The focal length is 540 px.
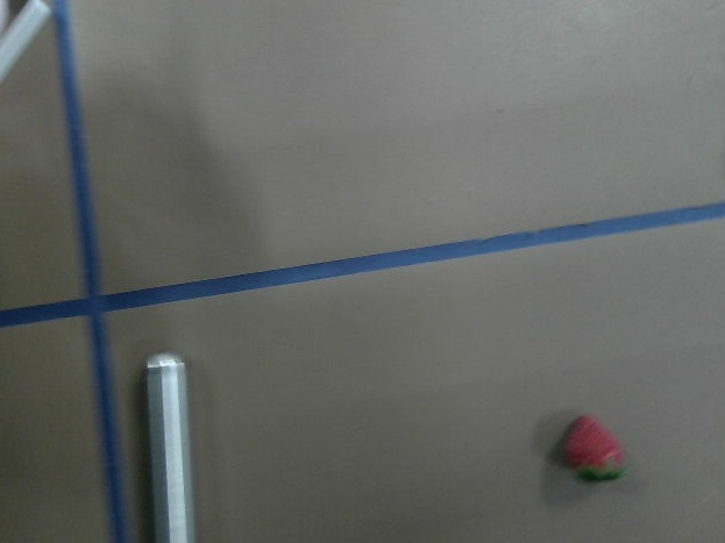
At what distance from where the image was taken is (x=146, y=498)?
31.3 centimetres

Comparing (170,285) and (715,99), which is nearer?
(170,285)

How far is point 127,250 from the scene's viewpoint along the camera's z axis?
1.058 ft

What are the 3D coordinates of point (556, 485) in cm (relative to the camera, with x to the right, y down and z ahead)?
(11.7, 12.9, 32.4)

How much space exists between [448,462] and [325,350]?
0.10m

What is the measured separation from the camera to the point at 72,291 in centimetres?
32.0

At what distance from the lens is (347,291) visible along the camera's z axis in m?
0.33

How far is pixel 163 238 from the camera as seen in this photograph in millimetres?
324

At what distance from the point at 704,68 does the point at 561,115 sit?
0.327 feet

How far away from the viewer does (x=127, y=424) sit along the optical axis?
0.32 meters

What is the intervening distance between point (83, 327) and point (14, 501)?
108mm

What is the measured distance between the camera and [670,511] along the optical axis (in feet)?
1.07

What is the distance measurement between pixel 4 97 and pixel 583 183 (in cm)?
35.7

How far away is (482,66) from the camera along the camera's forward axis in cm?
33.8

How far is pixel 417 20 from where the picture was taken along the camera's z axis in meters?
0.34

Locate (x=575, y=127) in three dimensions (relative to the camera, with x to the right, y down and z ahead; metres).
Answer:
(0.133, -0.090, 0.338)

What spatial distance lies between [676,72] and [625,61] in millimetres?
34

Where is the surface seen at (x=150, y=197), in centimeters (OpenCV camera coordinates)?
(-12.7, -4.5, 32.5)

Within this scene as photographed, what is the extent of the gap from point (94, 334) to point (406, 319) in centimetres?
18.5
